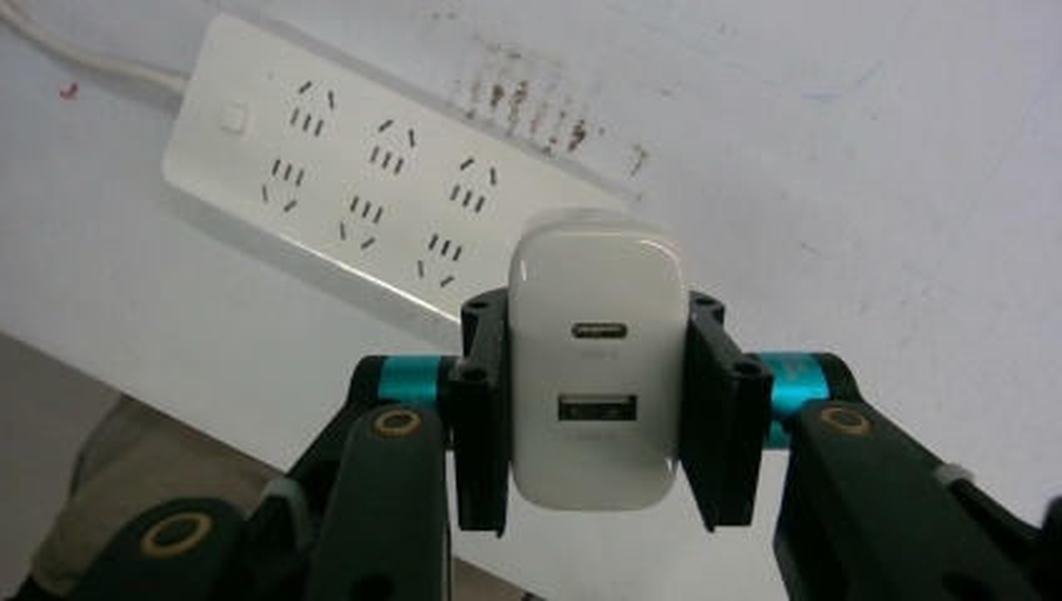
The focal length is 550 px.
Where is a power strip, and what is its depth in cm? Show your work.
Location: (374, 181)
Endpoints: (345, 266), (422, 105)
Span in pixels = sqrt((422 - 345)^2 + (266 - 105)^2) = 178 px
Physical span: about 8.3 cm
Depth = focal length * physical span / span in pixels = 550 * 8.3 / 178 = 25.6 cm
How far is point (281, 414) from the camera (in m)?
0.305
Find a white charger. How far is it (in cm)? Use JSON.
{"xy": [599, 291], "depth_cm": 9.4}
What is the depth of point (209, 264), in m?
0.297
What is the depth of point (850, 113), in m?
0.257
